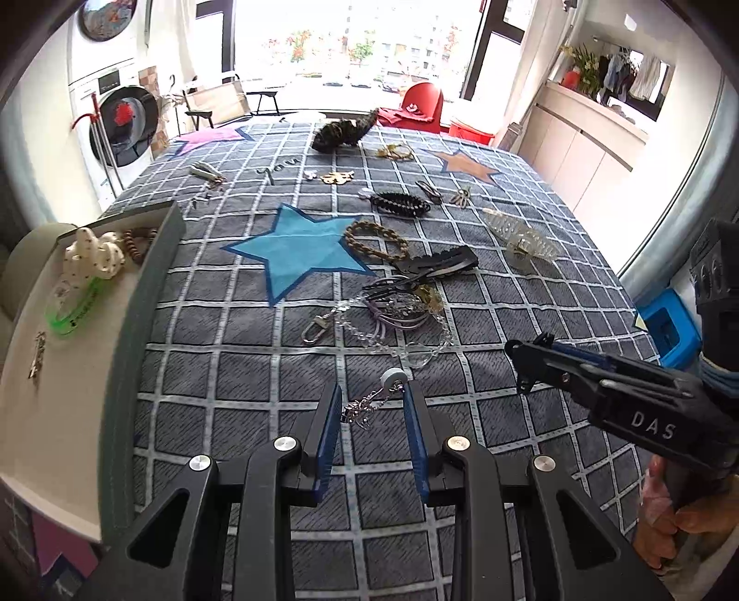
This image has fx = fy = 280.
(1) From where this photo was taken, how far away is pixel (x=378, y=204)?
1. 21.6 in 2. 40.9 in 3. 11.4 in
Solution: 3
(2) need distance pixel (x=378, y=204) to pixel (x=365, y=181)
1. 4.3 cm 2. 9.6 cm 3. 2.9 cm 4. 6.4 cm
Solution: 4
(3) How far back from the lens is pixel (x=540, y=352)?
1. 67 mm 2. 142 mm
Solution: 2
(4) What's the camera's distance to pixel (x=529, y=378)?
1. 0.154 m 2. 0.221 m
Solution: 1
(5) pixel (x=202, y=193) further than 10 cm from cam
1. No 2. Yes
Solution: 2
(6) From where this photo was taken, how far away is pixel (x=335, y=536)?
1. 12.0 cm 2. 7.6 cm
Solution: 1
